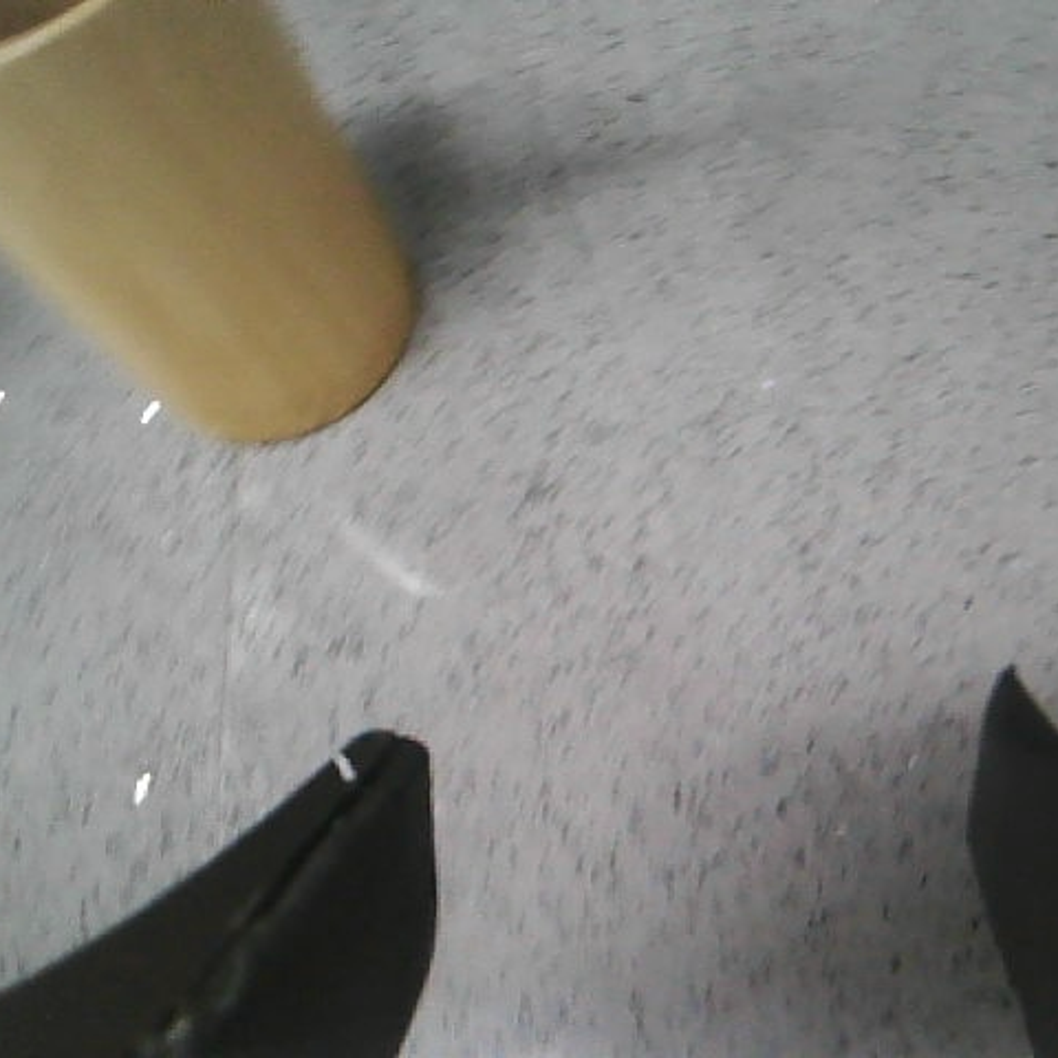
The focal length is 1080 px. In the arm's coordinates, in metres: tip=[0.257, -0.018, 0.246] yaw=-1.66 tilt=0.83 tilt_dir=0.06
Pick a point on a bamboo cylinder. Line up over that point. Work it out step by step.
Bamboo cylinder: at (199, 221)
Where the gripper would land: (809, 922)
Error right in the image ≈ -0.115 m
Error up in the image ≈ 0.138 m
Image right, in the arm's axes = (cos(yaw), sin(yaw)) = (cos(-1.66), sin(-1.66)) = (-0.089, -0.996)
Image up, in the arm's axes = (-sin(yaw), cos(yaw)) = (0.996, -0.089)
Move = error right × image right + error up × image up = -0.115 × (-0.089, -0.996) + 0.138 × (0.996, -0.089) = (0.148, 0.102) m
Goal = tip + move = (0.257, -0.018) + (0.148, 0.102) = (0.405, 0.084) m
Distance to move = √(0.148² + 0.102²) = 0.180 m
Lined up to begin with (within 0.02 m)? 0.180 ≥ 0.02, so no
